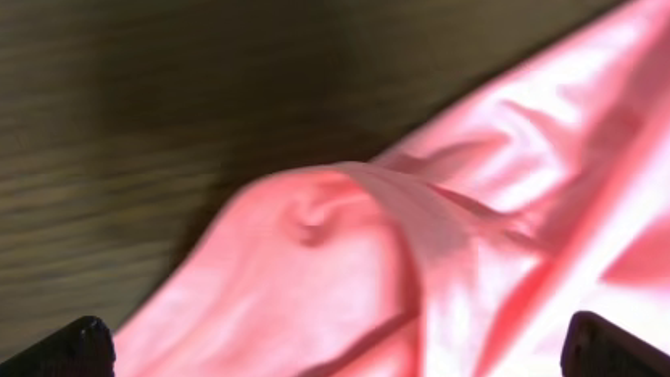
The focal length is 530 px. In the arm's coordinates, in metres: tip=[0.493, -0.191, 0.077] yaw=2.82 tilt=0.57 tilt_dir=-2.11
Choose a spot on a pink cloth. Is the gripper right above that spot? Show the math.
Pink cloth: at (616, 189)
Spot straight below the gripper: (291, 280)
Gap right in the picture ≈ 0.110 m
Gap up in the picture ≈ 0.030 m
Picture right, in the arm's axes = (cos(yaw), sin(yaw)) = (cos(2.82), sin(2.82)) = (-0.949, 0.316)
Picture up, in the arm's axes = (-sin(yaw), cos(yaw)) = (-0.316, -0.949)
Move = gap right · picture right + gap up · picture up = 0.110 · (-0.949, 0.316) + 0.030 · (-0.316, -0.949) = (-0.114, 0.006) m
New position = tip + move = (0.493, -0.191) + (-0.114, 0.006) = (0.379, -0.185) m
Distance to move = √((-0.114)² + 0.006²) = 0.114 m
Lined up (within 0.02 m)? 0.114 ≥ 0.02, so no
